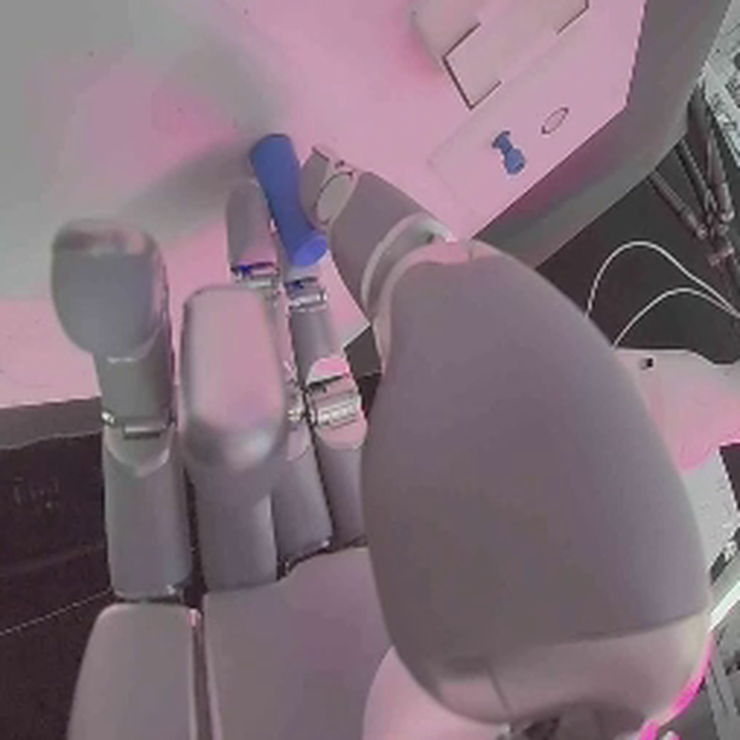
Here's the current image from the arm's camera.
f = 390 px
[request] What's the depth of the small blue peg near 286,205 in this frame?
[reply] I'd estimate 12.6 cm.
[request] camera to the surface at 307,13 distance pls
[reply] It's about 10.2 cm away.
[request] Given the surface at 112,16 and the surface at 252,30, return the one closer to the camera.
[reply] Going with the surface at 112,16.
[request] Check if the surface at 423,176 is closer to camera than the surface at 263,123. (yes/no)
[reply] No
